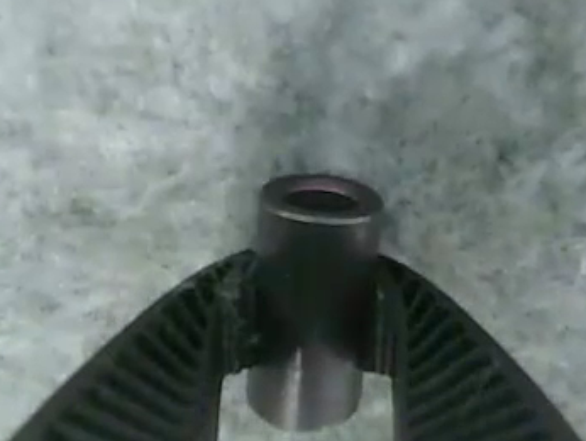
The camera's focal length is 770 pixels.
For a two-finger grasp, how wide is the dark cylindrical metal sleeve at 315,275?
0.7 inches
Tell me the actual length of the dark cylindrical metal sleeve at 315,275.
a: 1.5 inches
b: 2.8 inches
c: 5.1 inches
a
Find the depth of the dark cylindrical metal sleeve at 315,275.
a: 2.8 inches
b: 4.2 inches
b
